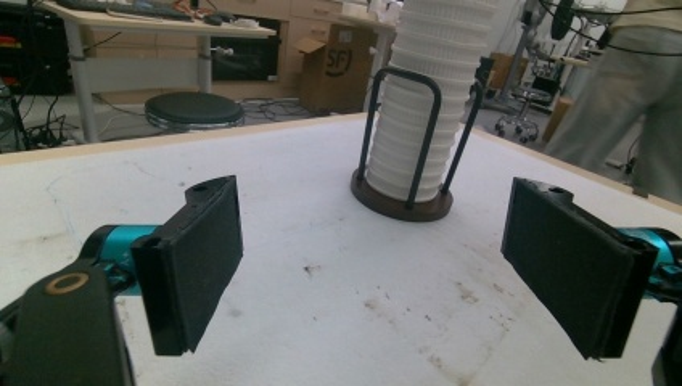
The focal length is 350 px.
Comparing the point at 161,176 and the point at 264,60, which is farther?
the point at 264,60

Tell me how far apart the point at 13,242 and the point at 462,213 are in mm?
367

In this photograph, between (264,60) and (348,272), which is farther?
(264,60)

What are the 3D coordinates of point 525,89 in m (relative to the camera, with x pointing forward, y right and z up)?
(3.545, 1.876, 1.056)

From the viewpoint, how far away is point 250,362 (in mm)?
181

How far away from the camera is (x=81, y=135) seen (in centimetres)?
165.0

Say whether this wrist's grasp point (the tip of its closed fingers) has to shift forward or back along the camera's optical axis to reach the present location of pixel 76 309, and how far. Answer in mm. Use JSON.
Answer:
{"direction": "back", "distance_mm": 64}

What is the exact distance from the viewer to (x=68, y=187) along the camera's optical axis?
289mm

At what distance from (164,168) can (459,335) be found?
0.30 m

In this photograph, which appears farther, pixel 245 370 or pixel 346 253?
pixel 346 253

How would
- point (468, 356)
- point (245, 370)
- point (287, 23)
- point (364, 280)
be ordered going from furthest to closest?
1. point (287, 23)
2. point (364, 280)
3. point (468, 356)
4. point (245, 370)

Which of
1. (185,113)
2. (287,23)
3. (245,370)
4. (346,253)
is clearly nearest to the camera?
(245,370)

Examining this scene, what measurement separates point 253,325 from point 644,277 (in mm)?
185

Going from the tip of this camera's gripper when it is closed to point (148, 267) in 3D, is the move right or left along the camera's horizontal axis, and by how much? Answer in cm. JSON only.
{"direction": "left", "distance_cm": 4.3}

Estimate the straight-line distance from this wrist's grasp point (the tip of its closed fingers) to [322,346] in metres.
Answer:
0.12

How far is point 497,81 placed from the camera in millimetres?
3855

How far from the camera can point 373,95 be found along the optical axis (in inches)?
12.87

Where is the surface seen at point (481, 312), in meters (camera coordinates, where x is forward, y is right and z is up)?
(0.240, 0.097, -0.083)

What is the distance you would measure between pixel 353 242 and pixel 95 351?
0.25 metres

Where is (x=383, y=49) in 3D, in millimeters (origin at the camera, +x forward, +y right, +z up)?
(2238, 270, 923)

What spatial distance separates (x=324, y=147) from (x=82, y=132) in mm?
1753

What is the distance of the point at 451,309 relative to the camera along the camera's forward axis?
0.24 meters

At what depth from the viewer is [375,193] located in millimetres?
344

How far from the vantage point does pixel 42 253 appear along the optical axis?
0.22 metres

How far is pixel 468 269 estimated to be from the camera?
11.07 inches

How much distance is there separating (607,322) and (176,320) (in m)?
0.08

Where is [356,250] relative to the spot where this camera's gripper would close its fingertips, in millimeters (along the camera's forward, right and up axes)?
(166, 2, -39)
